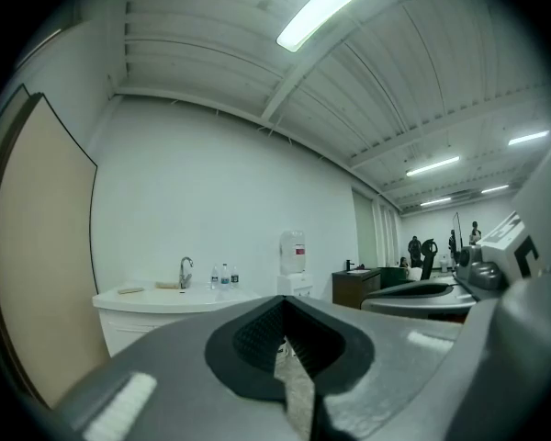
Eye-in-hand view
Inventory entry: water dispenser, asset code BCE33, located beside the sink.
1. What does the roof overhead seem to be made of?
Corrugated metal sheets
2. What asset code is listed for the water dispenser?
BCE33
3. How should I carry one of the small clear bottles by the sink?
Upright, with a gentle grip
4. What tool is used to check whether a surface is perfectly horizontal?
A spirit level
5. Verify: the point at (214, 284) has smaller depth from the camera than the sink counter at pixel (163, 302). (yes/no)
no
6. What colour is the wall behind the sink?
The wall behind the sink is white.
